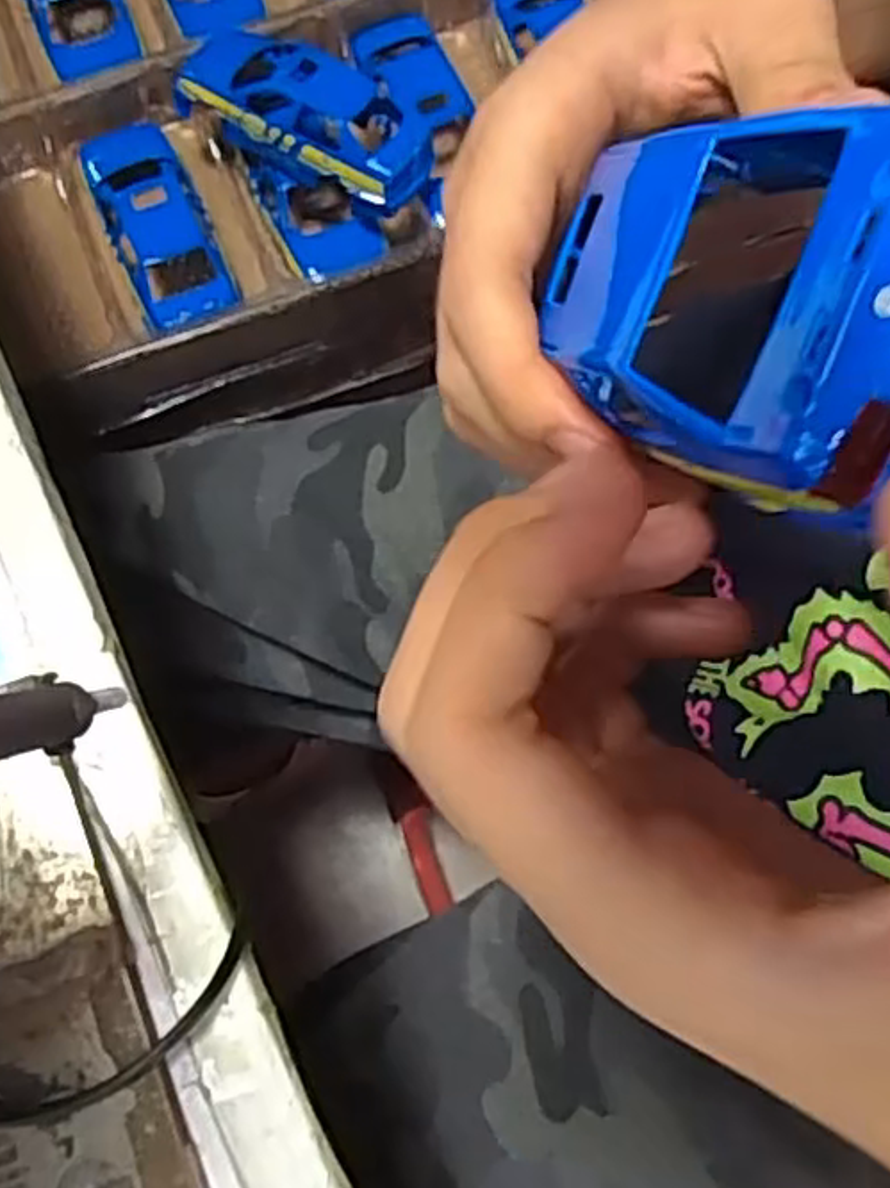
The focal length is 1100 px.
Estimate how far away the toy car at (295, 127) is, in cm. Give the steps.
Opposite edges: (189, 55), (432, 174)
Real size ~ 13.2 cm
Size in the image = sqrt((432 - 189)**2 + (174 - 55)**2) = 271 px
Depth = focal length * real size / size in the image = 1100 * 13.2 / 271 = 53.6 cm
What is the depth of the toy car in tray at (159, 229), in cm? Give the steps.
Opposite edges: (114, 131), (199, 325)
Real size ~ 10.7 cm
Size in the image = sqrt((199 - 114)**2 + (325 - 131)**2) = 212 px
Depth = focal length * real size / size in the image = 1100 * 10.7 / 212 = 55.5 cm
